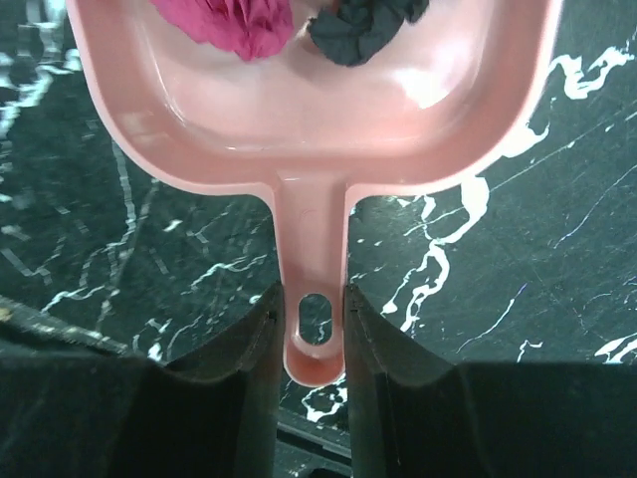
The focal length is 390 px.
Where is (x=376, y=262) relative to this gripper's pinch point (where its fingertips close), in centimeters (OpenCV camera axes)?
(2.9, -1.0, 3.9)

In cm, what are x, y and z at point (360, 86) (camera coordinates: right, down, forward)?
(1.5, -5.7, 14.1)

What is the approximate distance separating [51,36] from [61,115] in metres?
0.03

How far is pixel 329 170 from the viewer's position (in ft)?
0.45

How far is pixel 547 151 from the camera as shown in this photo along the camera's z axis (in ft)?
0.52

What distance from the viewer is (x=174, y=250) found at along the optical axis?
0.19 metres

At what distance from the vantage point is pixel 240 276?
19.4cm

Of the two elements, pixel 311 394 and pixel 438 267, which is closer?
pixel 438 267

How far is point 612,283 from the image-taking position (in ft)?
0.63

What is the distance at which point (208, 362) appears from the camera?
0.248ft

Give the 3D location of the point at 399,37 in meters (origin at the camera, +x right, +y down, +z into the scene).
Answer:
(0.028, -0.071, 0.133)

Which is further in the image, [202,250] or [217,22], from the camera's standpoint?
[202,250]

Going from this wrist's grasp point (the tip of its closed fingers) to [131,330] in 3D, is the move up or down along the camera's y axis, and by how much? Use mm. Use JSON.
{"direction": "down", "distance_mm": 28}

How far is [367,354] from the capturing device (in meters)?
0.08

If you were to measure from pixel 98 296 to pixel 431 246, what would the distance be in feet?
0.56

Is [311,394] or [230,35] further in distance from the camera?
[311,394]

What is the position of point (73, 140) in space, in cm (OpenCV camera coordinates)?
(-10.3, -4.3, 16.2)

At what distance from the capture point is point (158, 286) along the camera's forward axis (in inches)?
7.83

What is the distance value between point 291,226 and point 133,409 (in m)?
0.11

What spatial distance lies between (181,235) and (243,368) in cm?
12.5

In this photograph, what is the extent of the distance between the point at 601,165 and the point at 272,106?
0.453ft

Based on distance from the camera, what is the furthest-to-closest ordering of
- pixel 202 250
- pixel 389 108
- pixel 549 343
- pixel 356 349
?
pixel 549 343, pixel 202 250, pixel 389 108, pixel 356 349

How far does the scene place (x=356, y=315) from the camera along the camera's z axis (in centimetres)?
11.1

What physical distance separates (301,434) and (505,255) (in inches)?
6.97

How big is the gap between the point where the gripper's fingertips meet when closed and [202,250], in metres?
0.07

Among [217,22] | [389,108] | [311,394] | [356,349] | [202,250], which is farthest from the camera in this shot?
[311,394]

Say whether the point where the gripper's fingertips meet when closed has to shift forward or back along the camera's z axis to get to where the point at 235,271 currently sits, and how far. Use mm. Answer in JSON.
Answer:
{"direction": "forward", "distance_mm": 44}
